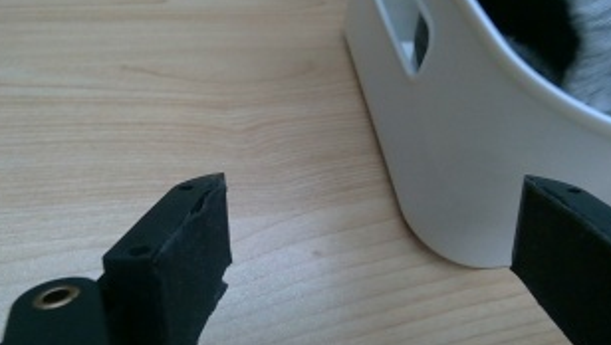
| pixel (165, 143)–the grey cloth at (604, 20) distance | 166 mm |
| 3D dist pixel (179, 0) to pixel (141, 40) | 43 mm |
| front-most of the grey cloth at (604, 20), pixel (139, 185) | The grey cloth at (604, 20) |
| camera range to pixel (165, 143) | 193 mm |
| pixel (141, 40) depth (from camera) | 231 mm |
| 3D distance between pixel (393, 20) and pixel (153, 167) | 122 mm |
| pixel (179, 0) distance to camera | 258 mm |
